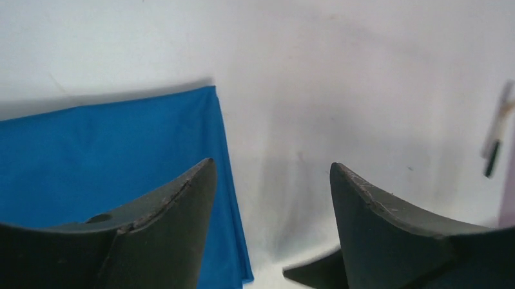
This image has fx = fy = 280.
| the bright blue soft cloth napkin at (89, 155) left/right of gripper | Left |
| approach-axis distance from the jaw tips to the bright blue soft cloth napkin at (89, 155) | 0.07 m |
